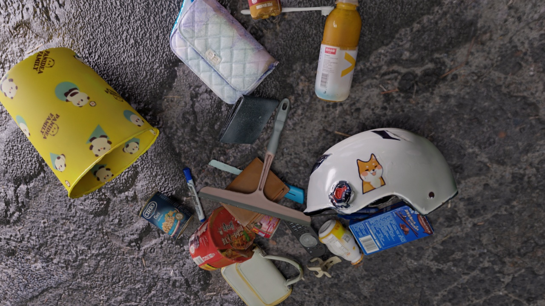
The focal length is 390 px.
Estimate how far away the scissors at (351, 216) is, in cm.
83.2
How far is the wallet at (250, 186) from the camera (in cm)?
85.9
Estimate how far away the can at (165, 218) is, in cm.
96.7
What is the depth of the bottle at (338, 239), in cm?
87.1
